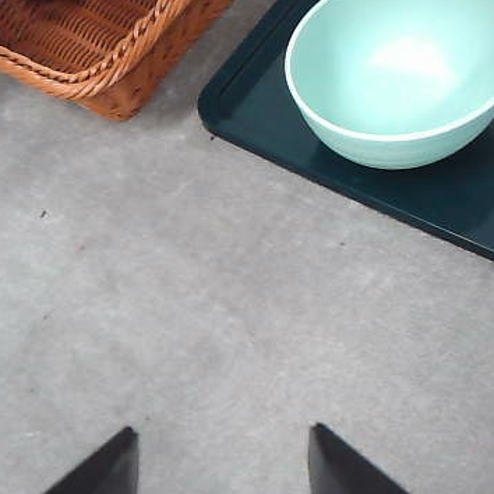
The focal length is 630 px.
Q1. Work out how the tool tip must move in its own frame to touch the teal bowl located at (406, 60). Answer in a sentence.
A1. Along the gripper's own axes, the teal bowl is offset from the fingertips by 0.113 m right, 0.066 m up and 0.305 m forward.

